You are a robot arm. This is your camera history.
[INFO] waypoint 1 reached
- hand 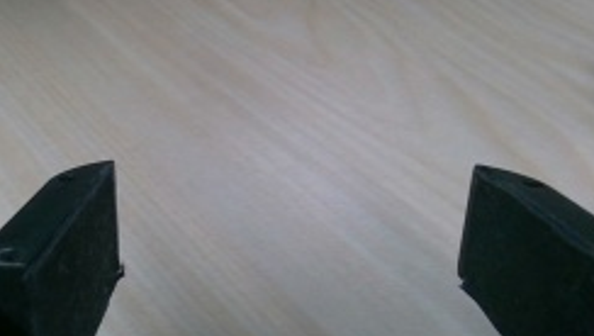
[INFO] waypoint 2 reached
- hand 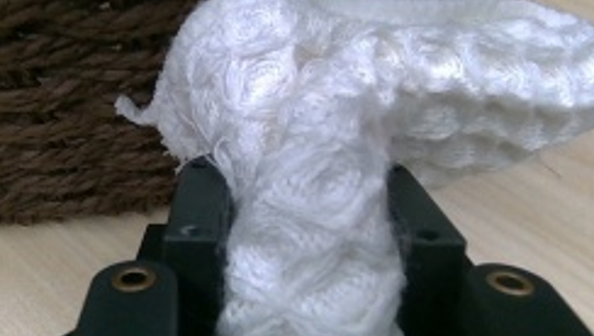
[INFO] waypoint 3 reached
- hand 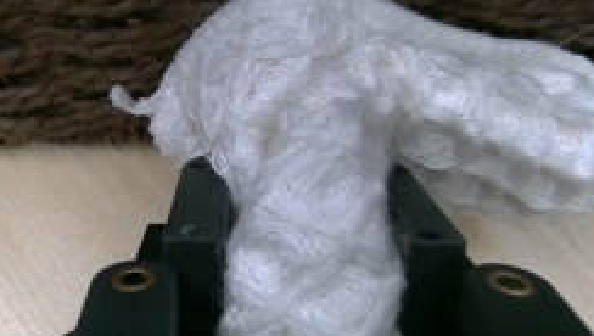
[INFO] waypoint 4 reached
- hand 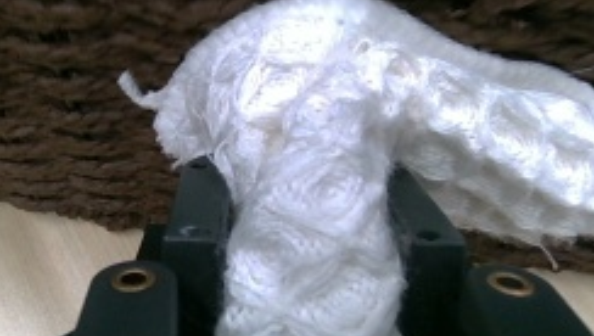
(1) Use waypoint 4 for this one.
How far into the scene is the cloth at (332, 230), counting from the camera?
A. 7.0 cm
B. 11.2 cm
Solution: A. 7.0 cm
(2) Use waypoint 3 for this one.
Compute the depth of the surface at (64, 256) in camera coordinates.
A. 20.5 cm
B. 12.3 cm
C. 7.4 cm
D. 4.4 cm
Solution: B. 12.3 cm
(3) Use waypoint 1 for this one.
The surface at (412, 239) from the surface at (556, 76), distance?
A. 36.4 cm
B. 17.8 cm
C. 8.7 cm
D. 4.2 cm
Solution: C. 8.7 cm
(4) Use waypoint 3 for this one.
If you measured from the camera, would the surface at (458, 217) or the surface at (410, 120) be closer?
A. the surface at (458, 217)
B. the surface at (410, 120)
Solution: B. the surface at (410, 120)
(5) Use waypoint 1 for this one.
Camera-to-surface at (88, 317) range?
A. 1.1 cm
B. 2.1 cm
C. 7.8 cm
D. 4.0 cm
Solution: C. 7.8 cm
